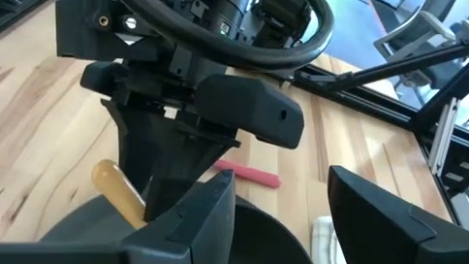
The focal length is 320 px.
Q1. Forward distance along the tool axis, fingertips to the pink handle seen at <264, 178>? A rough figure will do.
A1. 0.27 m forward.

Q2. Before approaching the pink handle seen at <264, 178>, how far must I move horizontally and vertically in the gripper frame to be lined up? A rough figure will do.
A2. 0.01 m right and 0.15 m down.

